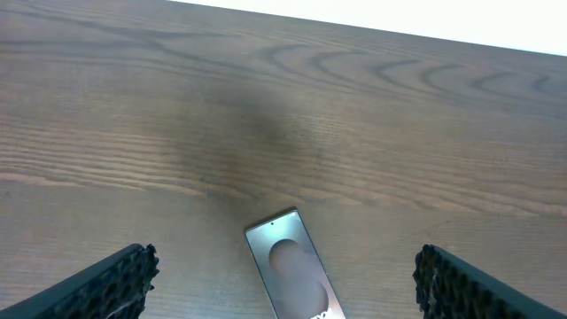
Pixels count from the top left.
> Next, the distance between pixel (489, 71) and the phone seen at (291, 271). I need it in mm.
540
> Is pixel (162, 136) at a shallower depth than the phone seen at (291, 271)? (yes/no)
No.
> Guess how far pixel (489, 71) is from the lens. I need it in mm.
558
> Give me the depth of pixel (268, 112). I need it in mm.
452
